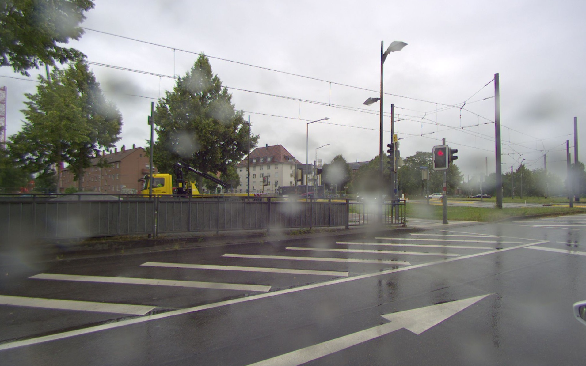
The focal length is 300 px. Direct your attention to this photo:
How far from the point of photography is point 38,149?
78.4 feet

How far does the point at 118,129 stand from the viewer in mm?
27988

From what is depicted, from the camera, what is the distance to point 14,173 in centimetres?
6767

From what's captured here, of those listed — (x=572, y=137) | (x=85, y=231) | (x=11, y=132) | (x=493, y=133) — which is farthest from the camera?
(x=572, y=137)

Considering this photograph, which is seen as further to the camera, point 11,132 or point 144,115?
point 11,132

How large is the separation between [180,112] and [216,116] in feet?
10.6

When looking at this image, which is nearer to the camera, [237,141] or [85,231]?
[85,231]

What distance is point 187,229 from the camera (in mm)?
7220

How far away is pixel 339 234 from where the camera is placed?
8743mm

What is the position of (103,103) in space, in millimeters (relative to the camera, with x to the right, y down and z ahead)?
(-16034, -6434, 25675)

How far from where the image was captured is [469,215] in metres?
14.2

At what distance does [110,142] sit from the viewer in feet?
90.8

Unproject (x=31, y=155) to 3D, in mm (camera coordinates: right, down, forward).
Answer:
(-21268, -2163, 24718)

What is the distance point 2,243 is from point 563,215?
20581mm

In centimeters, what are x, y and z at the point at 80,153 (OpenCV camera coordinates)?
(-1816, -240, 2592)

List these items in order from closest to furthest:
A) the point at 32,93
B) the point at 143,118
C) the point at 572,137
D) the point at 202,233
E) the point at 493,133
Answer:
1. the point at 143,118
2. the point at 202,233
3. the point at 32,93
4. the point at 493,133
5. the point at 572,137

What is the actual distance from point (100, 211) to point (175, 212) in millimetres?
1477

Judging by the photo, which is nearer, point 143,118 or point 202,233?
point 143,118

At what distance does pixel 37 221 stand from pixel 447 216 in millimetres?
15263

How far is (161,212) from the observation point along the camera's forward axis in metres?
6.95

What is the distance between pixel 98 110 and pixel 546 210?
3387 cm

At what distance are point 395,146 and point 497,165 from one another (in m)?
9.25

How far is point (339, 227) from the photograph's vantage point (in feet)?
31.2
